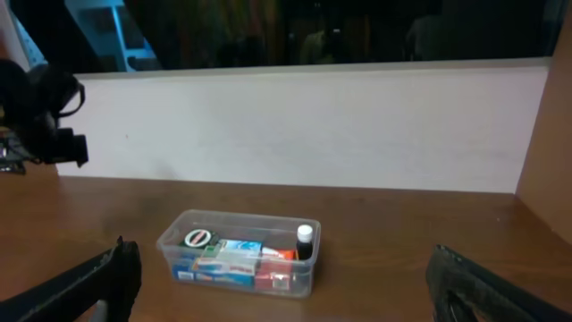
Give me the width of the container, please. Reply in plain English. I'd say 16.0 centimeters.
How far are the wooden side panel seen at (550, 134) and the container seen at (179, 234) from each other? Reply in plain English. Estimated: 92.4 centimeters.
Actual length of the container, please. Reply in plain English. It's about 31.4 centimeters long.
